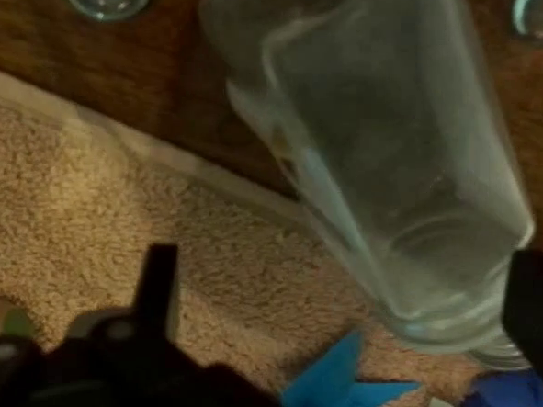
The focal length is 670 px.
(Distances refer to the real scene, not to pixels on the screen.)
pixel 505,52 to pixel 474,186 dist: 4.5 cm
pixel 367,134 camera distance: 14.2 cm
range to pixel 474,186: 15.5 cm
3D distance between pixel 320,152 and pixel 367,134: 1.0 cm
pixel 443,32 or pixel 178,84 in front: pixel 443,32
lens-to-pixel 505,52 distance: 17.9 cm
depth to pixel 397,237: 15.9 cm
